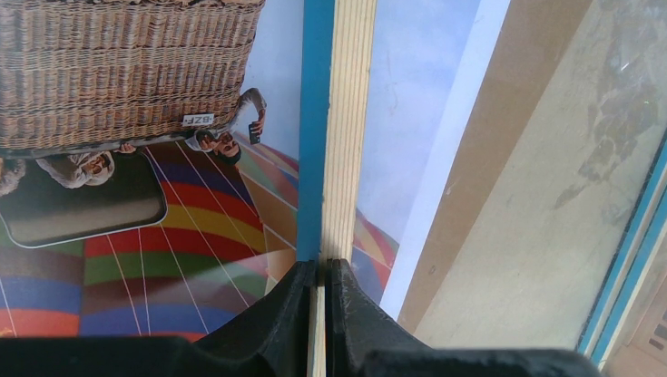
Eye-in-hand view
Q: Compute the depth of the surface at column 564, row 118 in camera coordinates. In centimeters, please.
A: 22.7 centimeters
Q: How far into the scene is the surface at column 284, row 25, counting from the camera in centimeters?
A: 12.8 centimeters
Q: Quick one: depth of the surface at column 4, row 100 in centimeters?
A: 10.0 centimeters
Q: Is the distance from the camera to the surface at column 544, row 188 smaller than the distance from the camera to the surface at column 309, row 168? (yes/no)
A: No
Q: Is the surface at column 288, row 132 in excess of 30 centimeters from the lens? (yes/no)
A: No
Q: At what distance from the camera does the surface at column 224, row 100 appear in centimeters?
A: 12.7 centimeters
